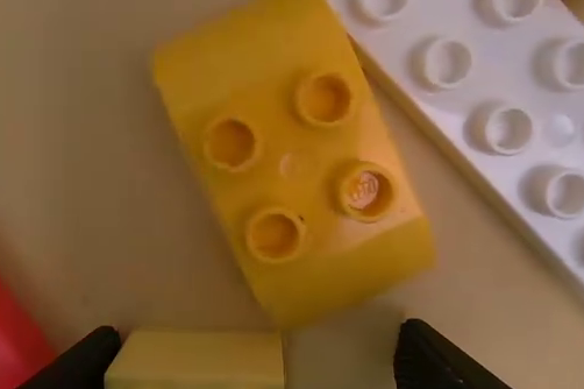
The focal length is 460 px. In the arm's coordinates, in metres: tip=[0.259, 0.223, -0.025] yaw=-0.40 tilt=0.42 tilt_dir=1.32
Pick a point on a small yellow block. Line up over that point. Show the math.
Small yellow block: pixel (196, 382)
Where the gripper would land: (260, 348)
Error right in the picture ≈ -0.011 m
Error up in the picture ≈ 0.000 m
Picture right, in the arm's axes = (cos(yaw), sin(yaw)) = (cos(-0.40), sin(-0.40)) = (0.921, -0.389)
Picture up, in the arm's axes = (-sin(yaw), cos(yaw)) = (0.389, 0.921)
Move = error right · picture right + error up · picture up = -0.011 · (0.921, -0.389) + 0.000 · (0.389, 0.921) = (-0.010, 0.004) m
Target = tip + move = (0.259, 0.223) + (-0.010, 0.004) = (0.249, 0.227) m
Length of the move = √((-0.010)² + 0.004²) = 0.011 m
Lined up to begin with (within 0.02 m)? 0.011 < 0.02, so yes
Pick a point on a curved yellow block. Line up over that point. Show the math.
Curved yellow block: pixel (289, 149)
Where the gripper would land: (260, 348)
Error right in the picture ≈ 0.006 m
Error up in the picture ≈ 0.040 m
Picture right, in the arm's axes = (cos(yaw), sin(yaw)) = (cos(-0.40), sin(-0.40)) = (0.921, -0.389)
Picture up, in the arm's axes = (-sin(yaw), cos(yaw)) = (0.389, 0.921)
Move = error right · picture right + error up · picture up = 0.006 · (0.921, -0.389) + 0.040 · (0.389, 0.921) = (0.021, 0.035) m
Target = tip + move = (0.259, 0.223) + (0.021, 0.035) = (0.280, 0.258) m
Length of the move = √(0.021² + 0.035²) = 0.041 m
Lined up to begin with (within 0.02 m)? 0.041 ≥ 0.02, so no
